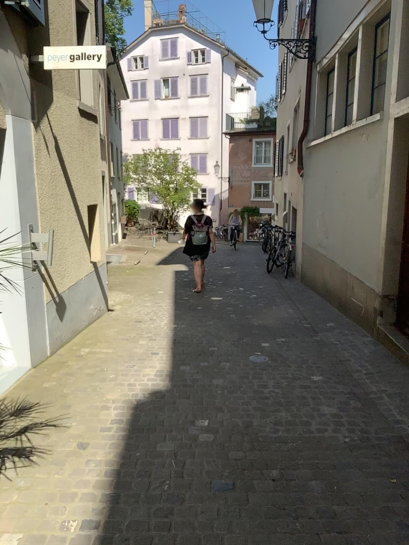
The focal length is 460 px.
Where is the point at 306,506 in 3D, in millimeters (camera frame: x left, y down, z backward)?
(-504, 1172, -2266)

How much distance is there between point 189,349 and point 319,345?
4.51 ft

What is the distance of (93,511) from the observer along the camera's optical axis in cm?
222

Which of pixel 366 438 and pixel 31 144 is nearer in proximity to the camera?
pixel 366 438

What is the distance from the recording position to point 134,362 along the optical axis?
4.32 m

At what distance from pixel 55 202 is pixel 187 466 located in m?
2.98

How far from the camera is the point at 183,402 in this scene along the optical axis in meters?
3.44

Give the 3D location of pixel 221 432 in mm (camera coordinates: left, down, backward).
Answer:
(-106, 1060, -2996)

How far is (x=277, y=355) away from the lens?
4.53 m

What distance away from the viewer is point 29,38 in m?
3.98

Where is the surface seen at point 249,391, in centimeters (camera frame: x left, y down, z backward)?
(-35, 97, -366)

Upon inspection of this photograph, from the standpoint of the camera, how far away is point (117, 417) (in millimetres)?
3166

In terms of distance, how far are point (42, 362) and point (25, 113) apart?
223 cm

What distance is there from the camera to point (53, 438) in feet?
9.46

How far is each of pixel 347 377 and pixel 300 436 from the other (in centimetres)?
118

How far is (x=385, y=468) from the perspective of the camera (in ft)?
8.54

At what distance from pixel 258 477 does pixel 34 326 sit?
8.29ft

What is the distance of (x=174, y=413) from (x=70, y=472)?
0.91 m

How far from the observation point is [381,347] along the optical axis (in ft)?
15.3
